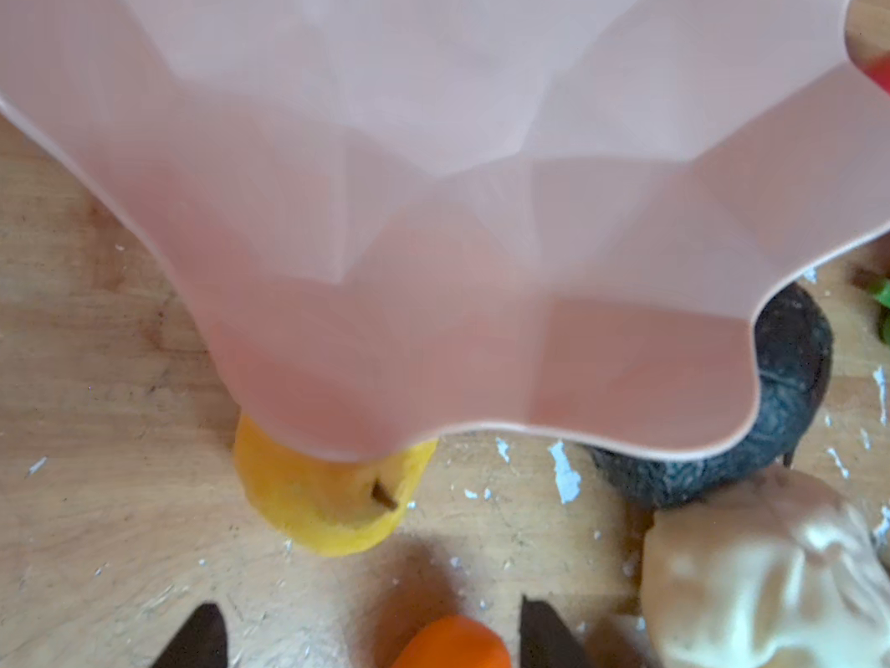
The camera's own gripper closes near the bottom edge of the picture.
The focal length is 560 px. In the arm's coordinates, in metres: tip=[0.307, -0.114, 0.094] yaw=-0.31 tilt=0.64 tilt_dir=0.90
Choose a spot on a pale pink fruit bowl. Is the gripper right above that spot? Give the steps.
Pale pink fruit bowl: pixel (458, 93)
Spot straight below the gripper: (319, 557)
Gap right in the picture: about 0.052 m
Gap up in the picture: about 0.132 m
Picture right, in the arm's axes = (cos(yaw), sin(yaw)) = (cos(-0.31), sin(-0.31)) = (0.952, -0.305)
Picture up, in the arm's axes = (-sin(yaw), cos(yaw)) = (0.305, 0.952)
Move = gap right * picture right + gap up * picture up = 0.052 * (0.952, -0.305) + 0.132 * (0.305, 0.952) = (0.090, 0.110) m
Goal = tip + move = (0.307, -0.114) + (0.090, 0.110) = (0.397, -0.004) m
Length of the move = sqrt(0.090^2 + 0.110^2) = 0.142 m
Lined up (within 0.02 m)? 0.142 >= 0.02, so no
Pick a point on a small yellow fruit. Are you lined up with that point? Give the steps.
Small yellow fruit: pixel (335, 505)
Spot straight below the gripper: (319, 557)
Gap right in the picture: about 0.000 m
Gap up in the picture: about 0.015 m
Picture right, in the arm's axes = (cos(yaw), sin(yaw)) = (cos(-0.31), sin(-0.31)) = (0.952, -0.305)
Picture up, in the arm's axes = (-sin(yaw), cos(yaw)) = (0.305, 0.952)
Move = gap right * picture right + gap up * picture up = 0.000 * (0.952, -0.305) + 0.015 * (0.305, 0.952) = (0.005, 0.014) m
Goal = tip + move = (0.307, -0.114) + (0.005, 0.014) = (0.312, -0.100) m
Length of the move = sqrt(0.005^2 + 0.014^2) = 0.015 m
Lined up (within 0.02 m)? 0.015 < 0.02, so yes
